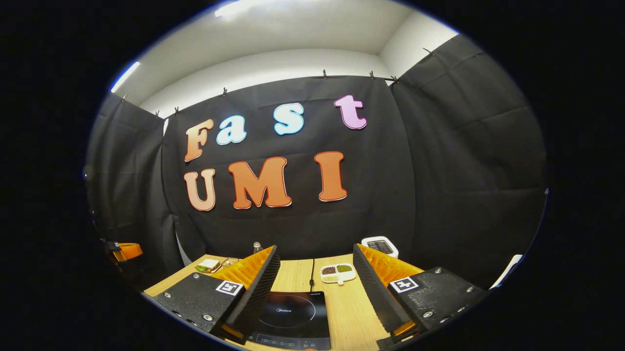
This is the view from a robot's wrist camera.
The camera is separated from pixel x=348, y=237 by 84.8 centimetres.
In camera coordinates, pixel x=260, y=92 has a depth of 91.0 centimetres.
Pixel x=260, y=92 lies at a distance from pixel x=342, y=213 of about 106.9 centimetres.
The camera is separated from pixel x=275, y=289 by 49.8 centimetres.
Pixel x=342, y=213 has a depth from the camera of 85.7 centimetres.
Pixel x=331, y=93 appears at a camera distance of 90.9 centimetres.
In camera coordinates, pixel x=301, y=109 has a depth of 89.2 centimetres.
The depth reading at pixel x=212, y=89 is 100.7 centimetres.
